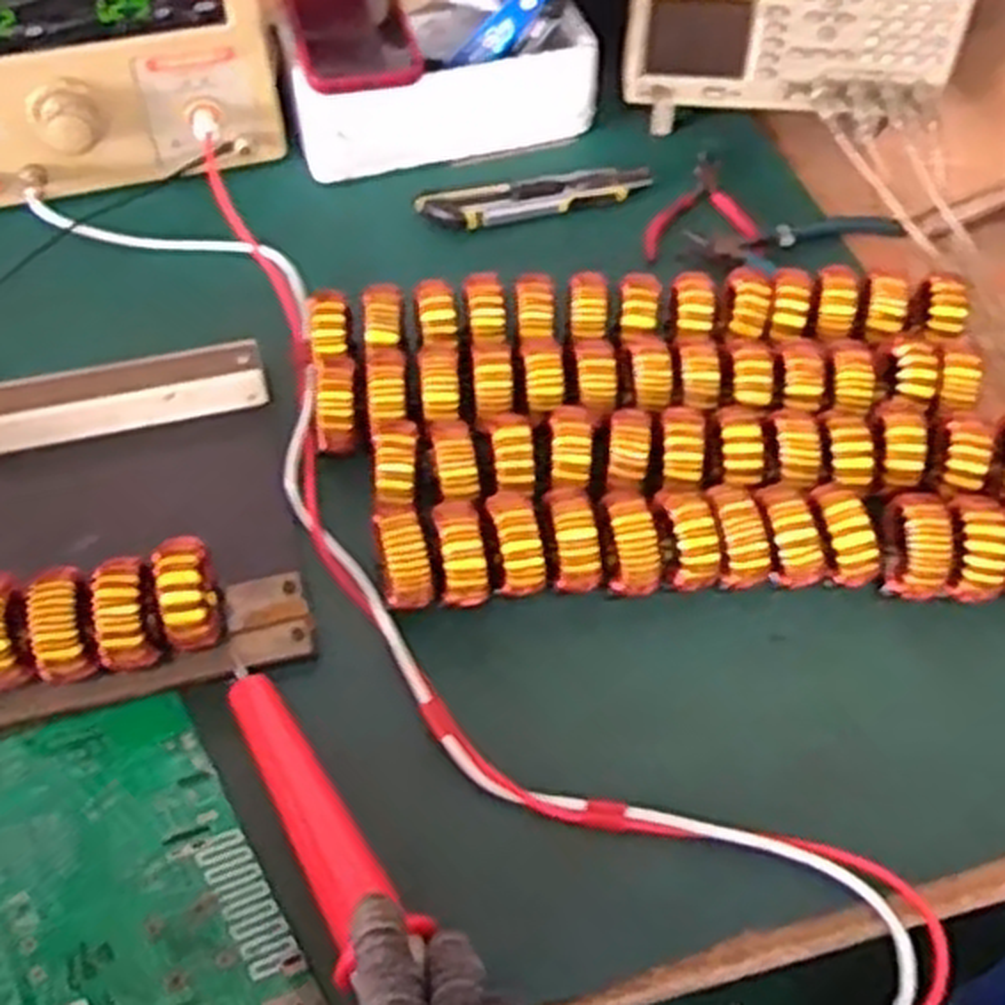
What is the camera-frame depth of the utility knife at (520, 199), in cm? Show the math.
Edge pixels: (418, 213), (653, 179)
True span across the line of sight ≈ 16.4 cm
Apparent span = √((653 − 418)² + (213 − 179)²) = 237 px
Focal length ≈ 1060 px
Distance from the camera = focal length × true span / apparent span = 1060 × 16.4 / 237 = 73.4 cm
